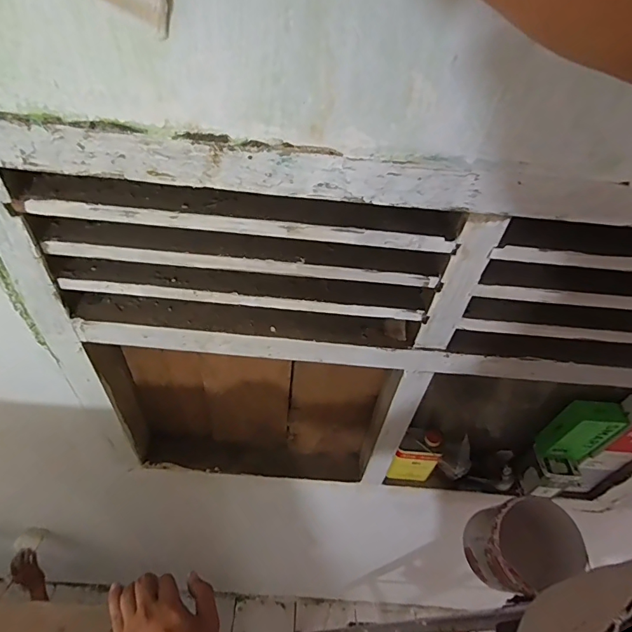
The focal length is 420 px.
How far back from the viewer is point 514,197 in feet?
1.609

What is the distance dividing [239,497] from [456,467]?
1.683 metres

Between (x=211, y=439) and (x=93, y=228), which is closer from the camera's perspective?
(x=93, y=228)

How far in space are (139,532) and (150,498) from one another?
15.7cm

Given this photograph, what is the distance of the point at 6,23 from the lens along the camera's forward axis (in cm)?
37.7

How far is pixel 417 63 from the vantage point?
39.4 cm

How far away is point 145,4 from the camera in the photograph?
351 mm

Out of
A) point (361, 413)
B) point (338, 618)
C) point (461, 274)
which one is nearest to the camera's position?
point (461, 274)

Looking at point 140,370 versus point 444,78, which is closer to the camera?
point 444,78

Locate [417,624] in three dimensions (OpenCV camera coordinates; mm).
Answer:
(276, 841, 1165)

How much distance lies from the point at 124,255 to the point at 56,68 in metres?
0.243

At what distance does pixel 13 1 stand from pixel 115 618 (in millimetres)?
617

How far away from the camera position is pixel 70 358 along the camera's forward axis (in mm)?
745

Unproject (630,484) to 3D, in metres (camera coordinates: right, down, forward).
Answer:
(0.797, 0.428, 1.093)

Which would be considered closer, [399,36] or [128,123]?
[399,36]

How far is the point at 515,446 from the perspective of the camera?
3.596ft

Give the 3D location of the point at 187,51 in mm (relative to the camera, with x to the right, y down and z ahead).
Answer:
(-119, -245, 391)

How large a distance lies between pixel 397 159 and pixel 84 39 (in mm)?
320

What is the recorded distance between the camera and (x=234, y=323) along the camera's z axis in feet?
2.265

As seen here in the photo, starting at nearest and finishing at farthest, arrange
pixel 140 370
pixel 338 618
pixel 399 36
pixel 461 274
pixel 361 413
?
pixel 399 36 < pixel 461 274 < pixel 140 370 < pixel 361 413 < pixel 338 618

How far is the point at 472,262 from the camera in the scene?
56.9cm

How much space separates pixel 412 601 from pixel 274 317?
2.410 meters

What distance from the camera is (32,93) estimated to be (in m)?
0.419
